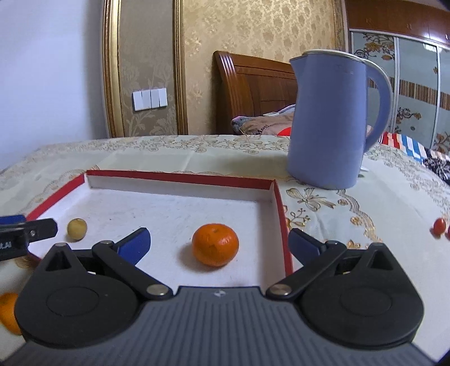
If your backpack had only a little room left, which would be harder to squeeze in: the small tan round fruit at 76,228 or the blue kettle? the blue kettle
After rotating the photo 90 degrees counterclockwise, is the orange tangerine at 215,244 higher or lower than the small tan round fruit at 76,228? higher
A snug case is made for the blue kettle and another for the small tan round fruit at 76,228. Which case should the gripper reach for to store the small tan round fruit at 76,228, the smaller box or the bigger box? the smaller box
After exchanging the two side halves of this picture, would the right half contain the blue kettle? no
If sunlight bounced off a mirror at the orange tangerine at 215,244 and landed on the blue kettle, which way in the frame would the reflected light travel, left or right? right
